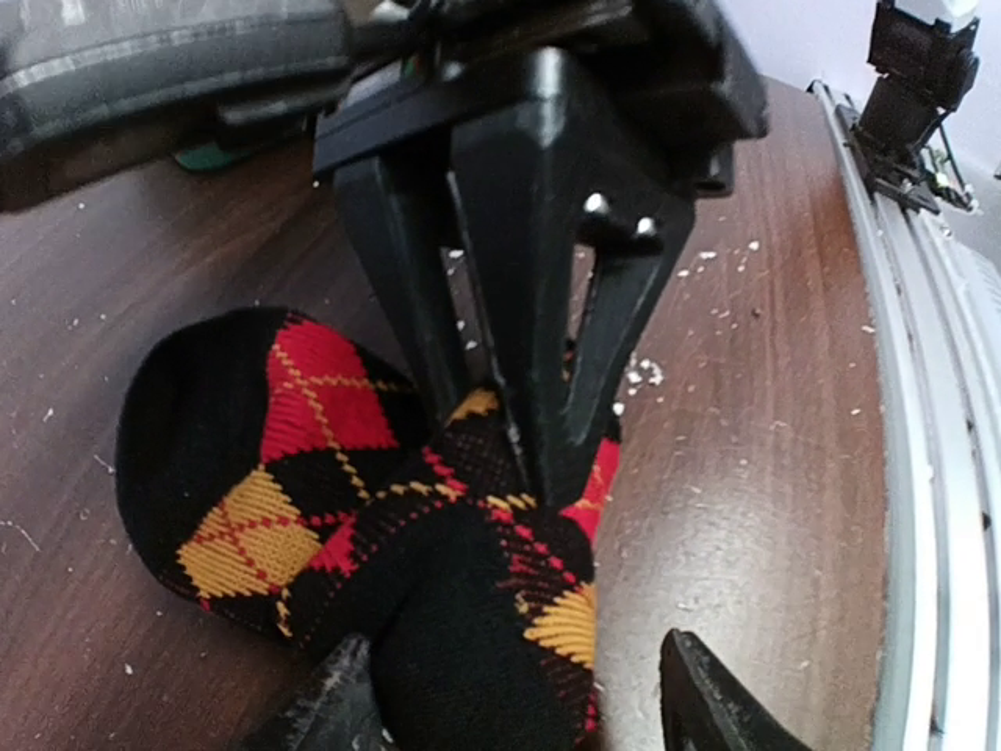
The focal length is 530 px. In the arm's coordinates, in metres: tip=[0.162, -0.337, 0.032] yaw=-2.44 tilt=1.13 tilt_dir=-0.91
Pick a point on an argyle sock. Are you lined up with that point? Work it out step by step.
Argyle sock: at (443, 564)
Going straight down, the gripper lands at: (519, 658)
Gap right in the image ≈ -0.015 m
Gap up in the image ≈ 0.014 m
Image right, in the arm's axes = (cos(yaw), sin(yaw)) = (cos(-2.44), sin(-2.44)) = (-0.764, -0.645)
Image up, in the arm's axes = (-sin(yaw), cos(yaw)) = (0.645, -0.764)
Move = gap right × image right + gap up × image up = -0.015 × (-0.764, -0.645) + 0.014 × (0.645, -0.764) = (0.020, -0.001) m
New position = tip + move = (0.162, -0.337) + (0.020, -0.001) = (0.182, -0.338) m
Distance to move = √(0.020² + (-0.001)²) = 0.02002 m
Lined up (within 0.02 m)? 0.02002 ≥ 0.02, so no
